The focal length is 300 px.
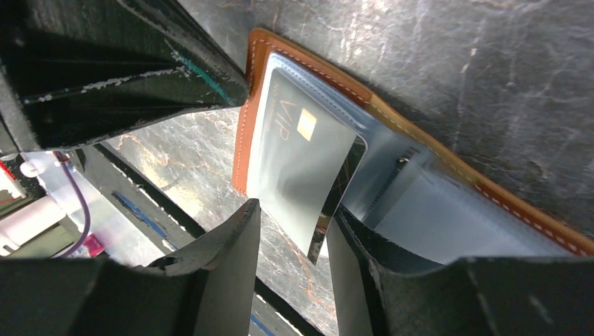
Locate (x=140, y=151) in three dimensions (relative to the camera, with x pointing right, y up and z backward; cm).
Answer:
(-14.2, 1.6, -27.6)

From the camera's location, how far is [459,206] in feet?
0.317

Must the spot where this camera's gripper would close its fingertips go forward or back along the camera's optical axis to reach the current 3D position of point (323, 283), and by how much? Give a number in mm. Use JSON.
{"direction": "forward", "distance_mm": 55}

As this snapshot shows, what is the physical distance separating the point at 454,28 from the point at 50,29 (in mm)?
112

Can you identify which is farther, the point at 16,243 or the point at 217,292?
the point at 16,243

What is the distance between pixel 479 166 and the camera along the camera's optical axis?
3.98 inches

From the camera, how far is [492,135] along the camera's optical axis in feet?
0.307

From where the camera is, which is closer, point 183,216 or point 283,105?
point 283,105

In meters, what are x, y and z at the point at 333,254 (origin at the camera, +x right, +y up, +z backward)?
(0.015, -0.034, -0.121)

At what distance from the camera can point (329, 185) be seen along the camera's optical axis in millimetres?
120

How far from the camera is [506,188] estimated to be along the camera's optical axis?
3.93 inches

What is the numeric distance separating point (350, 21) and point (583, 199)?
8.9 centimetres

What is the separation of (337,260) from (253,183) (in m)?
0.077

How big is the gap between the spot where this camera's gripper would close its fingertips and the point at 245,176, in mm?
46

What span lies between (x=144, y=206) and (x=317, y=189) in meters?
0.300

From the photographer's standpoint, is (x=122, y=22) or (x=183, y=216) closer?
(x=122, y=22)

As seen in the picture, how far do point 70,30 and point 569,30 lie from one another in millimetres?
130

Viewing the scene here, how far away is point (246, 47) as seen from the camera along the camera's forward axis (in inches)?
5.28

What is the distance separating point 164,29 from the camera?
0.091 m

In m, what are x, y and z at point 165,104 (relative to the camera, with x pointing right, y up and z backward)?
(-0.052, 0.026, -0.120)

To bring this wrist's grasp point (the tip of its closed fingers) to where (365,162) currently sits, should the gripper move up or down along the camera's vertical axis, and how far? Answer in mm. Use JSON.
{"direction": "up", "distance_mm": 20}

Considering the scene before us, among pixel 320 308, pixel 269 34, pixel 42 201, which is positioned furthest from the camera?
pixel 42 201

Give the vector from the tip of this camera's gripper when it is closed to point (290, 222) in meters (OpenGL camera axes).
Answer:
(-0.001, -0.010, -0.003)

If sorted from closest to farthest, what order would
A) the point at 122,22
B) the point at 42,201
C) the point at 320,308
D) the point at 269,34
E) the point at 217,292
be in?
the point at 217,292 → the point at 122,22 → the point at 269,34 → the point at 320,308 → the point at 42,201

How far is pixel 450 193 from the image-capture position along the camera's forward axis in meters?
0.097

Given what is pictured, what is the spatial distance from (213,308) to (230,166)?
0.137 metres

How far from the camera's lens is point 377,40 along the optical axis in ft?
0.325
